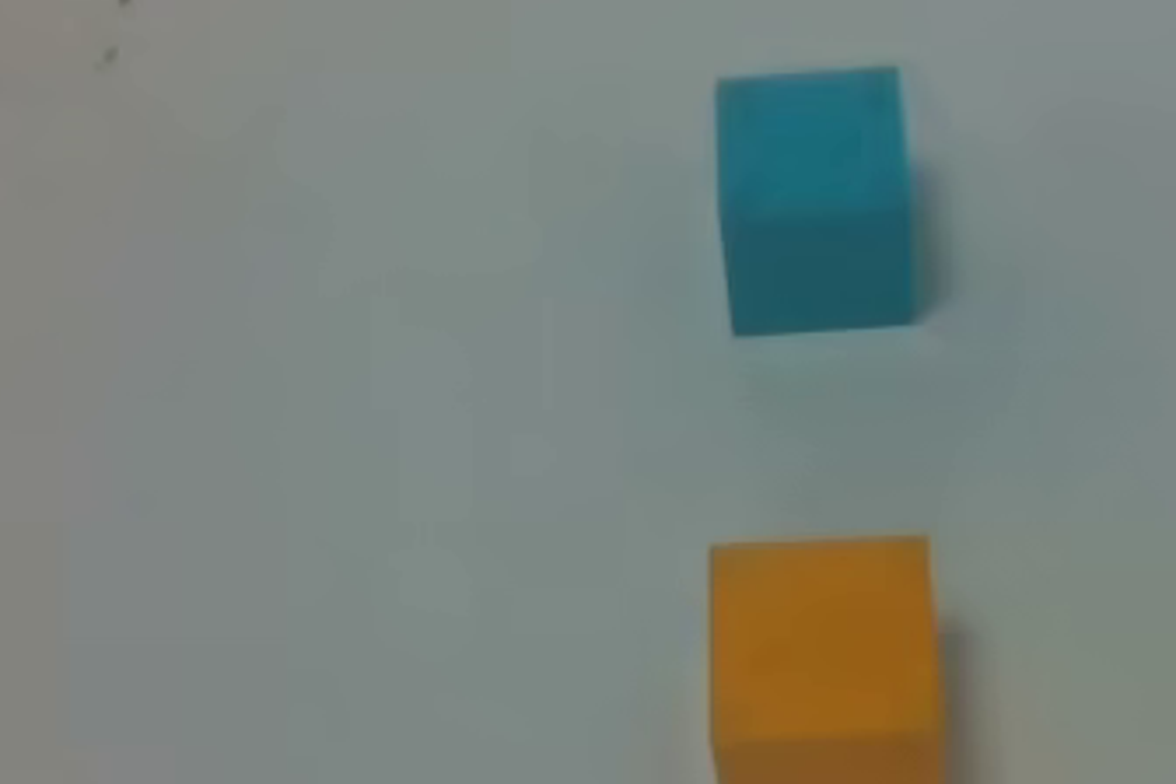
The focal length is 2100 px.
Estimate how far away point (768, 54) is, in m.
0.519
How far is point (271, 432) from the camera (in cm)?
45.2
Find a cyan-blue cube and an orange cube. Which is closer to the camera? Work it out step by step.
Cyan-blue cube: at (813, 197), depth ≈ 43.3 cm
Orange cube: at (831, 687), depth ≈ 36.4 cm
Depths: 36.4 < 43.3
Closer to the camera: orange cube
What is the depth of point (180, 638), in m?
0.420
